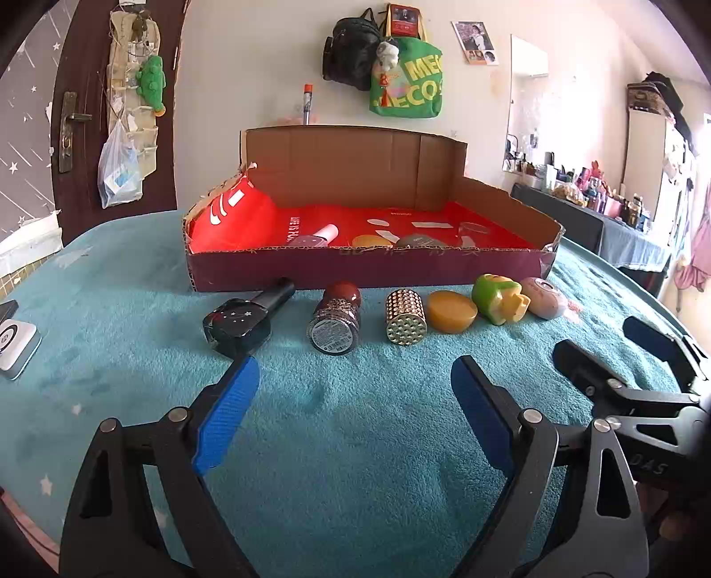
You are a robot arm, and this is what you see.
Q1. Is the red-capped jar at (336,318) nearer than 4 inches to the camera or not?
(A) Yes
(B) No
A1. (B)

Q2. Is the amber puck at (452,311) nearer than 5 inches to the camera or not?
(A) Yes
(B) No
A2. (B)

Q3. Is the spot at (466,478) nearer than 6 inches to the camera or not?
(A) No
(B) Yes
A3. (B)

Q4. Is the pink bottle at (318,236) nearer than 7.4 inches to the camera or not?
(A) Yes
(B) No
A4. (B)

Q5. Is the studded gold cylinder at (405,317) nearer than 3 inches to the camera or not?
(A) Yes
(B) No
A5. (B)

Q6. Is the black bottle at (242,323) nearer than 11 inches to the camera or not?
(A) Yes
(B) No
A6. (A)

